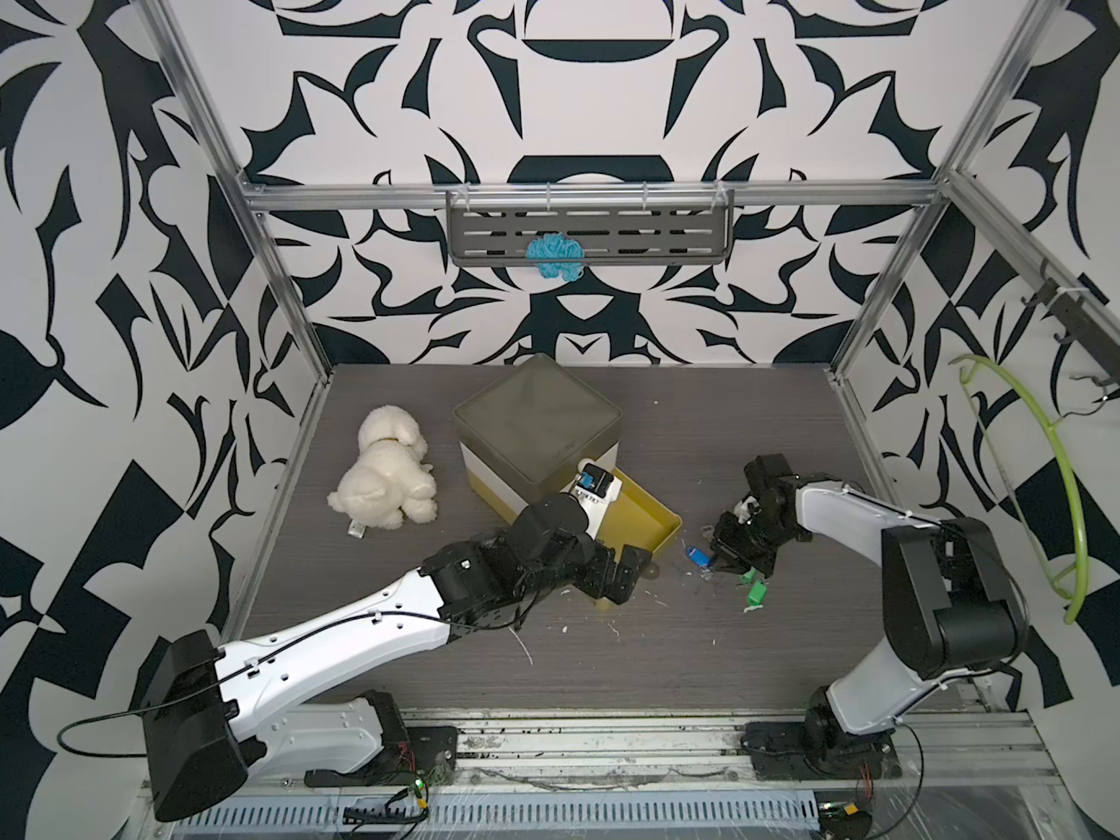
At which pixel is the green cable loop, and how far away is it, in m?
(1077, 593), 0.653 m
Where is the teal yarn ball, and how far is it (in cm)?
(551, 245), 92.7 cm
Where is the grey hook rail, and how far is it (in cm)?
(1079, 324), 66.3 cm
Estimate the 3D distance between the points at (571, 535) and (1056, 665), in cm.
72.7
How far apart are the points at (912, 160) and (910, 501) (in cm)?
61.5
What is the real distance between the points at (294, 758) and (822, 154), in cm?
109.7
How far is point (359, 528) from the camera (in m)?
0.946
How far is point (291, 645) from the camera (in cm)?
43.9
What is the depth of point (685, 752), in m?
0.765
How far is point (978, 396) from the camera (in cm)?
87.7
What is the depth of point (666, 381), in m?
1.249
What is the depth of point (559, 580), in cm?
59.4
